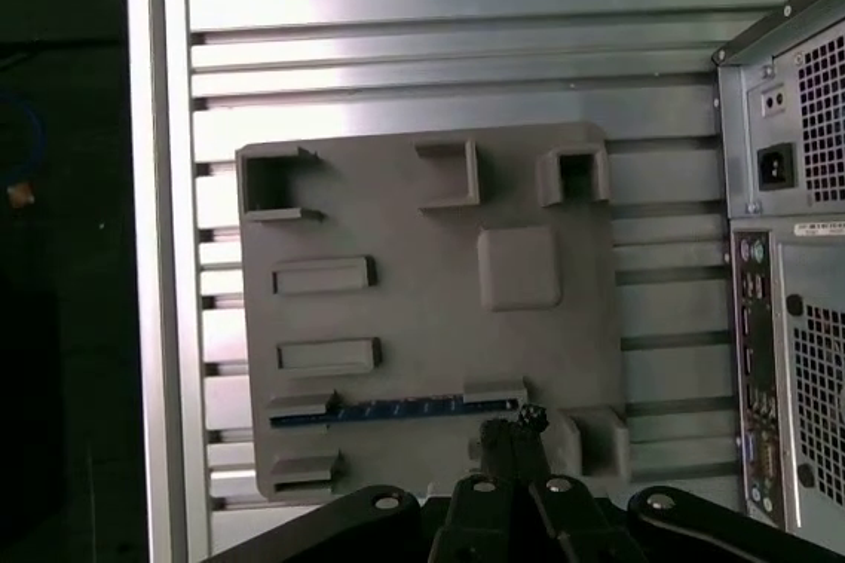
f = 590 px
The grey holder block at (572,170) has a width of 3.9 cm.
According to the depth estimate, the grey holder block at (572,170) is 33.4 cm from the camera.
